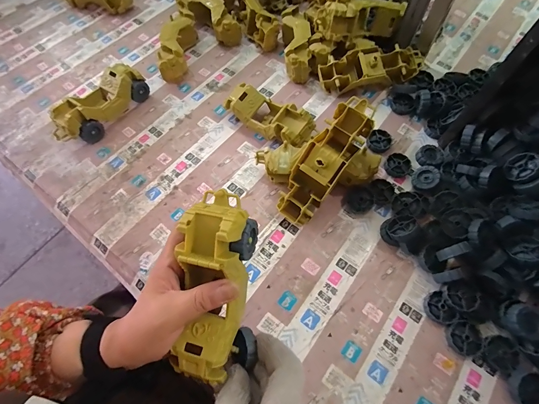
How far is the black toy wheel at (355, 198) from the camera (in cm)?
41.8
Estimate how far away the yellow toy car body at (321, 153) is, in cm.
38.6
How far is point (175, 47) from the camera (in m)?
0.53
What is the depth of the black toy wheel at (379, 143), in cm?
46.9
